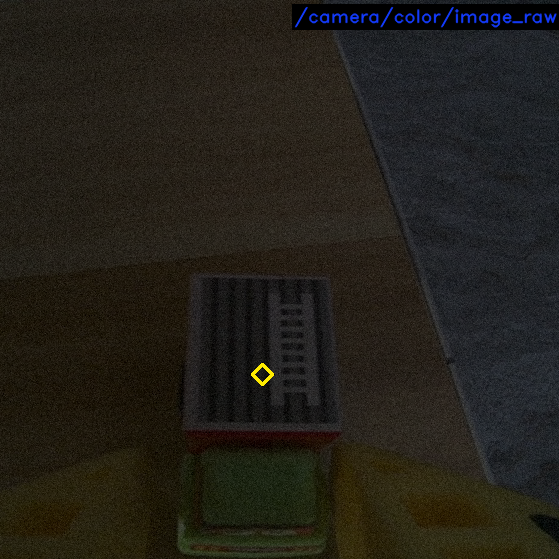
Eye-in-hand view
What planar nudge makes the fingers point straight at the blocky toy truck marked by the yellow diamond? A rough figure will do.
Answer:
0 inches to the right and 1 inch up.
